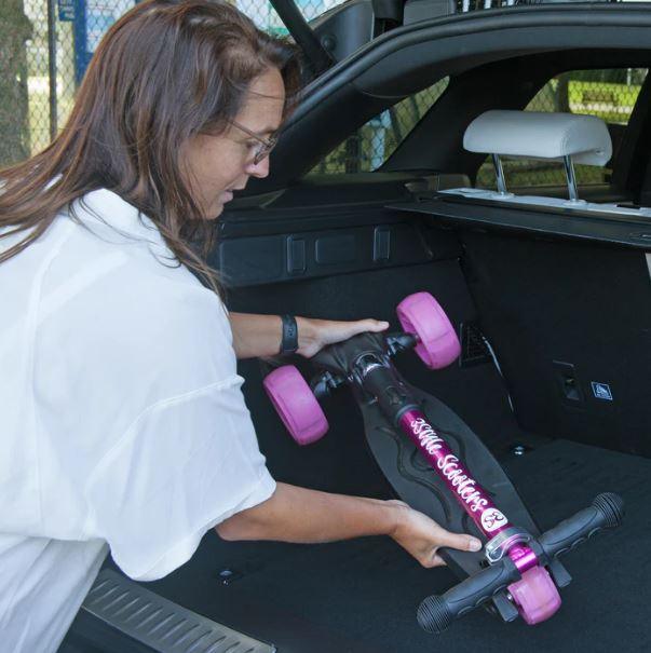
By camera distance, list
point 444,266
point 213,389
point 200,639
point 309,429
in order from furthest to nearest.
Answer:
point 444,266
point 309,429
point 200,639
point 213,389

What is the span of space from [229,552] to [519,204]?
118 cm

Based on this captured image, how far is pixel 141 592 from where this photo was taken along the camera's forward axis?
2180 millimetres

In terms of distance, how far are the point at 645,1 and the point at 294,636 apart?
149cm

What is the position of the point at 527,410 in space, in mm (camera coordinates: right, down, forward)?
(662, 276, 3125)

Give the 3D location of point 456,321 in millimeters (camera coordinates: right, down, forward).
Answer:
(408, -17, 2975)

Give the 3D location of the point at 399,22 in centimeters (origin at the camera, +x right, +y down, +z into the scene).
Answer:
(19, -79, 248)

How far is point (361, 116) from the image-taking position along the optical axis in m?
2.43

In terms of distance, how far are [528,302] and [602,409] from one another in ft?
1.30

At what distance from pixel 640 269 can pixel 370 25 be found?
3.11 feet

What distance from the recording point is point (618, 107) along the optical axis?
3.44 metres

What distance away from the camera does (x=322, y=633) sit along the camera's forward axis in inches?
81.4

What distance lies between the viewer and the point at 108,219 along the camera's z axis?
1.35m

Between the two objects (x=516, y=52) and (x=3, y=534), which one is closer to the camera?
(x=3, y=534)

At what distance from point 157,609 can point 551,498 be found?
1220 mm

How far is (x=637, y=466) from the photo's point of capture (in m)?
2.90

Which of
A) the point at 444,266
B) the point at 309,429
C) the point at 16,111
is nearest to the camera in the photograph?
the point at 309,429

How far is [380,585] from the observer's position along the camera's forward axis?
2293 mm

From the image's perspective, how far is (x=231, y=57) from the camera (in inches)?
55.7

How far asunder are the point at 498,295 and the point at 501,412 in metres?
0.48

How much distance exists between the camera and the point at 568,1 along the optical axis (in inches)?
82.0

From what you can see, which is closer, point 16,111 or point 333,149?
point 333,149

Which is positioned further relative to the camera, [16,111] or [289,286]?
[16,111]
